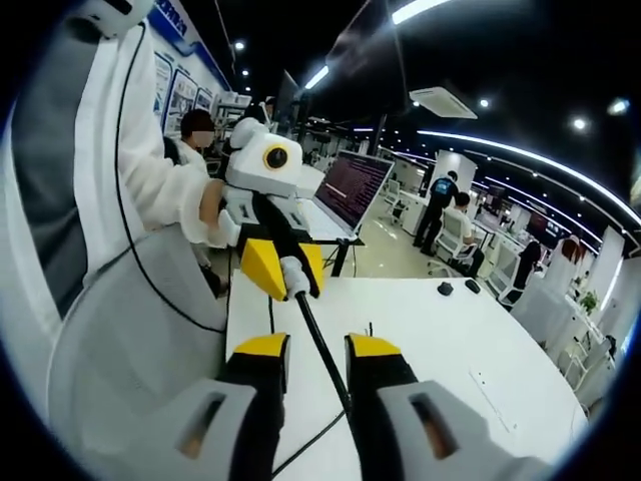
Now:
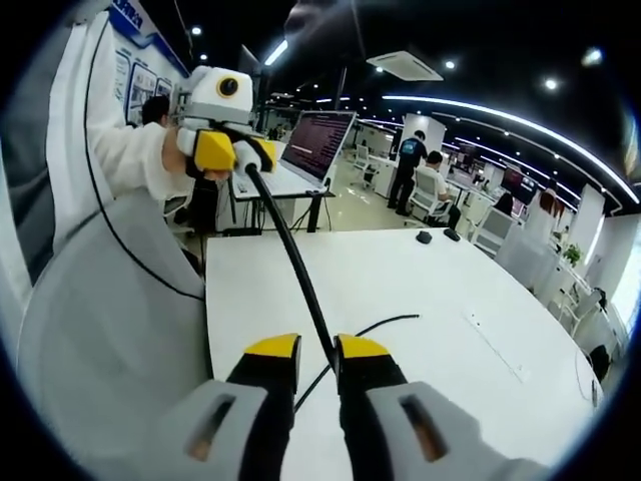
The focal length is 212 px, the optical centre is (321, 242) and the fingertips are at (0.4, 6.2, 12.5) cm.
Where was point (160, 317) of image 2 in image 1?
[183, 349]
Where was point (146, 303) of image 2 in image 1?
[170, 335]
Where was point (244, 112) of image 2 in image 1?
[290, 185]
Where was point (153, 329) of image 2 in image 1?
[175, 360]
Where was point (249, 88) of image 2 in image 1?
[298, 159]
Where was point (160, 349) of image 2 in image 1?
[180, 378]
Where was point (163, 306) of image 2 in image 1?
[186, 339]
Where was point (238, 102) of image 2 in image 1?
[285, 175]
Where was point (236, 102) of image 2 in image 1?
[283, 175]
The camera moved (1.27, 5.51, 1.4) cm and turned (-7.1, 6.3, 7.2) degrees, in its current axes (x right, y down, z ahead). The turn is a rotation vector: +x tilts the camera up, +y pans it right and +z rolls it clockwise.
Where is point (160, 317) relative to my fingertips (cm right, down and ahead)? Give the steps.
Same point in image 1: (183, 349)
Lens distortion: too large to triangulate
Depth ≈ 22.4 cm
Right of the camera ≈ -22.9 cm
Down from the camera ≈ 10.7 cm
From the fingertips = (right, down, depth) - fingertips = (-22.9, 10.7, 22.4) - (0.4, 6.2, 12.5) = (-23.3, 4.5, 9.9) cm
Between the fingers? no
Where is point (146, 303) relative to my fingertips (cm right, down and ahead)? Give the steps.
Same point in image 1: (170, 335)
Lens distortion: too large to triangulate
Depth ≈ 20.5 cm
Right of the camera ≈ -23.6 cm
Down from the camera ≈ 8.3 cm
From the fingertips = (right, down, depth) - fingertips = (-23.6, 8.3, 20.5) - (0.4, 6.2, 12.5) = (-24.0, 2.1, 8.0) cm
Between the fingers? no
